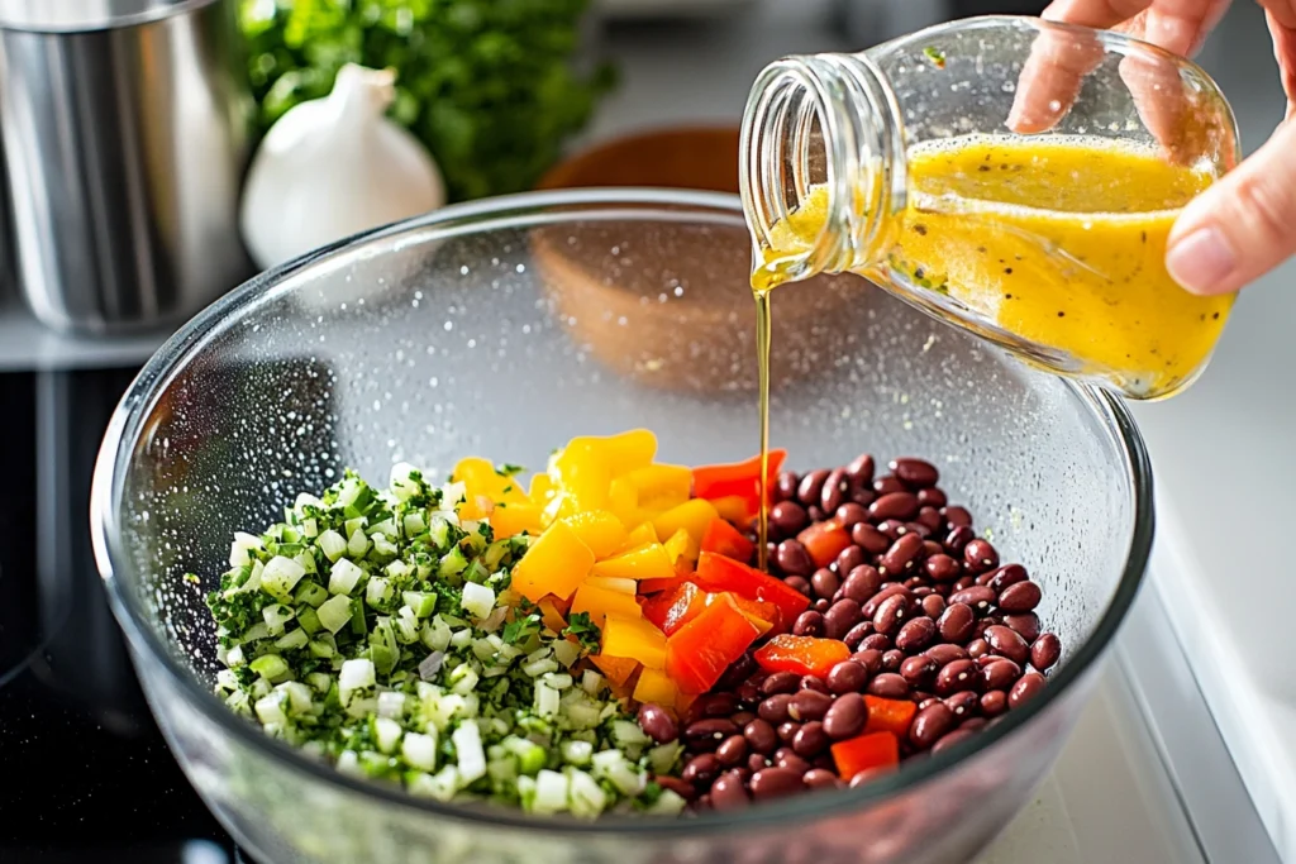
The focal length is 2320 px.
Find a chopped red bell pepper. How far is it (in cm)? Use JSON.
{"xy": [749, 586], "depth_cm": 59.7}
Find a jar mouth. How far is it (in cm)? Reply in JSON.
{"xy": [820, 163], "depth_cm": 57.1}
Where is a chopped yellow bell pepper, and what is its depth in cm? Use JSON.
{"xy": [638, 563], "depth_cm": 58.2}
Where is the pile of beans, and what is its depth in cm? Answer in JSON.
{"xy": [889, 626], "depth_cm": 57.7}
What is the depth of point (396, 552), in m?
0.58
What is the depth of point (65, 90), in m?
0.74
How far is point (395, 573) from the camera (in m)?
0.57
